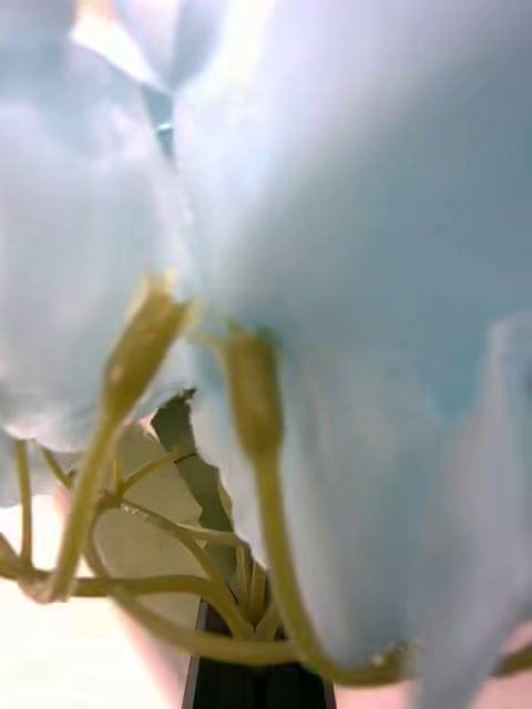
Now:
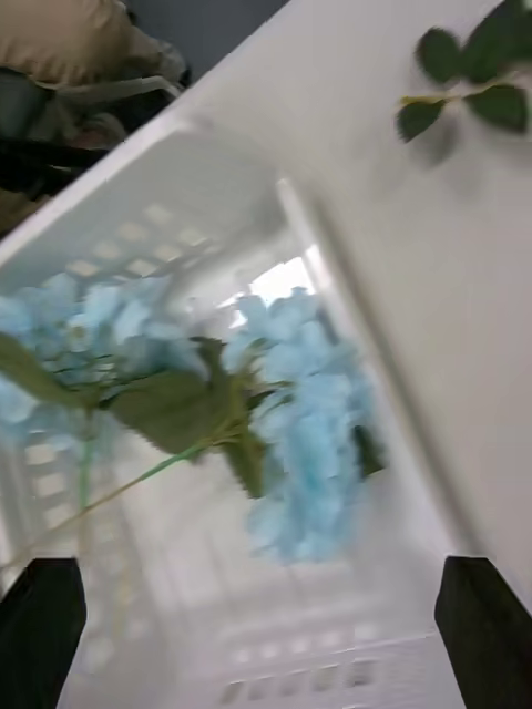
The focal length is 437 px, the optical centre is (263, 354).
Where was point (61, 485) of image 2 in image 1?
out of view
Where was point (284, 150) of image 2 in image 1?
out of view
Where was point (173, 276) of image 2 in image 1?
out of view
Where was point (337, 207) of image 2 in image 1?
out of view
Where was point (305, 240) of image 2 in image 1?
out of view
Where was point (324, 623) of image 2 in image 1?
out of view
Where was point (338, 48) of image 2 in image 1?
out of view
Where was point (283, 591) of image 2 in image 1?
out of view
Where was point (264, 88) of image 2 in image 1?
out of view
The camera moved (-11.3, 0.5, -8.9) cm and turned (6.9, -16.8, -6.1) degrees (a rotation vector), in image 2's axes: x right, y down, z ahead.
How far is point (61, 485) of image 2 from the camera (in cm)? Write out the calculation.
Match in image 1: out of view, so can't triangulate
Depth ≈ 33.8 cm
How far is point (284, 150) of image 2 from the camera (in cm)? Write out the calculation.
Match in image 1: out of view, so can't triangulate
Depth ≈ 34.3 cm
